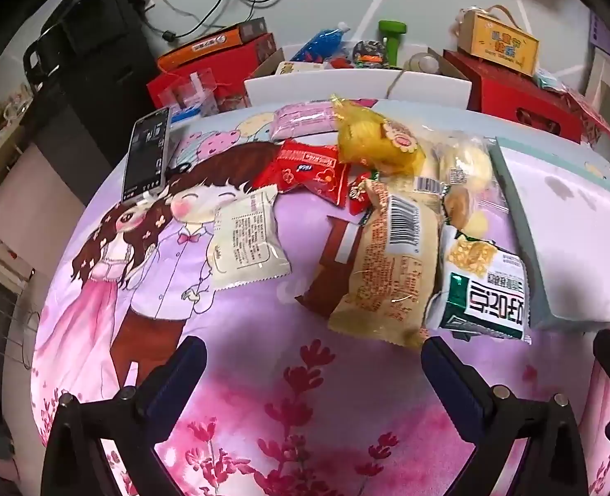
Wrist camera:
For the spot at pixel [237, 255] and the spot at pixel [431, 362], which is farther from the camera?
The spot at pixel [237, 255].

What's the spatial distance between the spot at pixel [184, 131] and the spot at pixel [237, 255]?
Roughly 331mm.

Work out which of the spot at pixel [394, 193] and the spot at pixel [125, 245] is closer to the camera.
The spot at pixel [394, 193].

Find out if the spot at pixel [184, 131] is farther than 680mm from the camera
No.

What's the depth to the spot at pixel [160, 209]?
Roughly 255mm.

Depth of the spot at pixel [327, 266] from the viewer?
Roughly 167mm.

